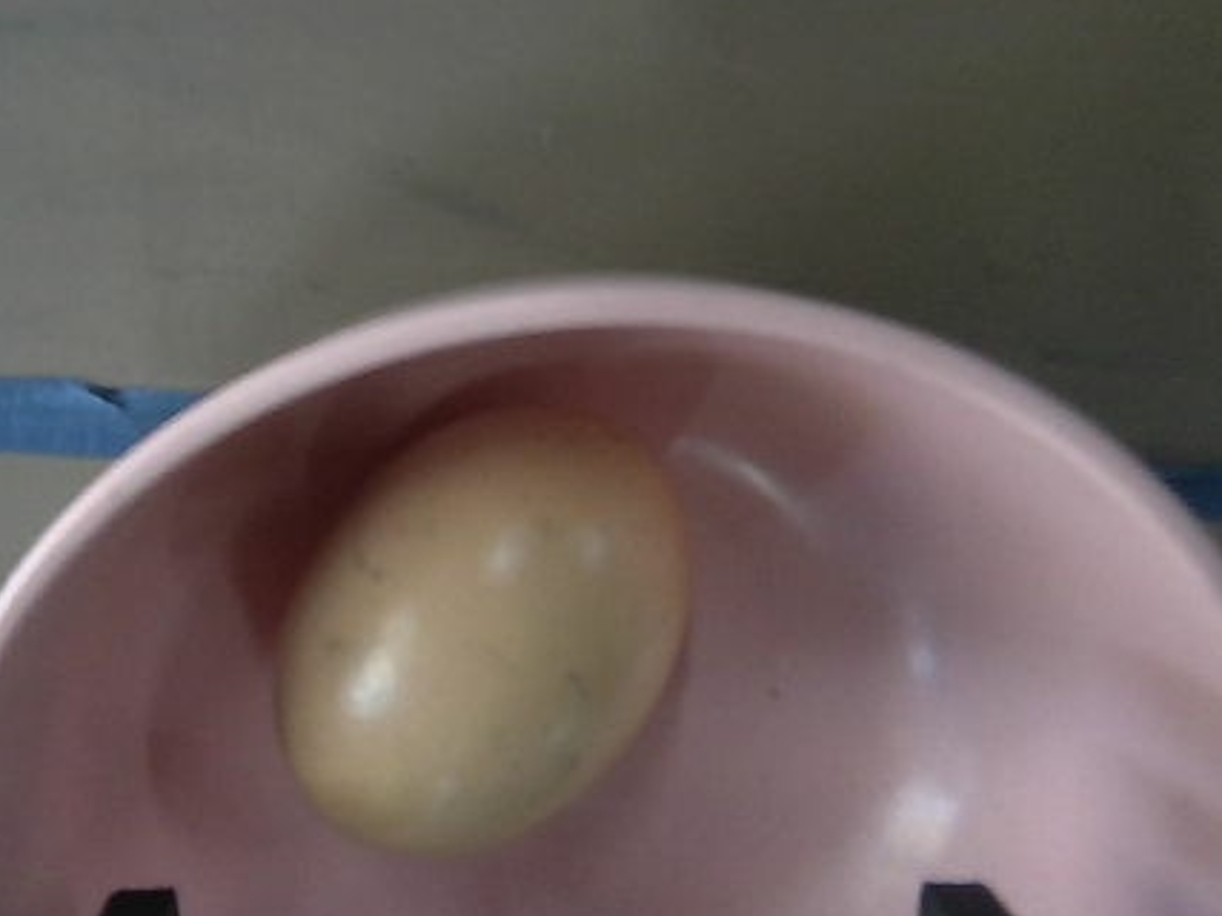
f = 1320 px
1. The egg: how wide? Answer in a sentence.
The true width of the egg is 0.042 m.
